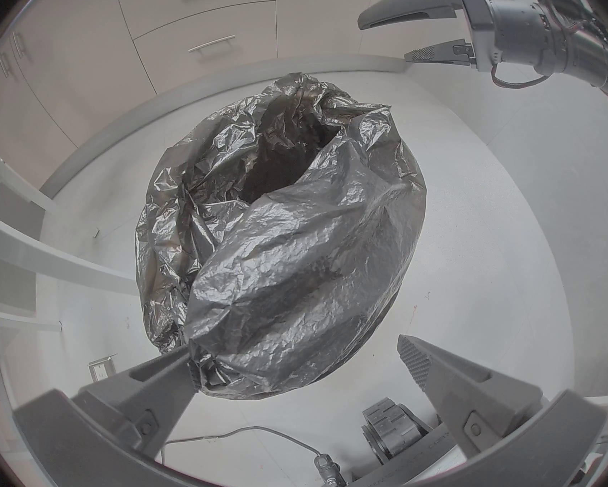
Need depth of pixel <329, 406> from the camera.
27.3 centimetres
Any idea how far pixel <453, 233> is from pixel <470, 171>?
34.0 centimetres
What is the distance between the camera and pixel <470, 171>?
51.5 centimetres
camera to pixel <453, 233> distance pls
41.6 centimetres
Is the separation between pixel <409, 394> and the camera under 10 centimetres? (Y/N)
N
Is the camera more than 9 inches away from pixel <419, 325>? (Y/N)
Y
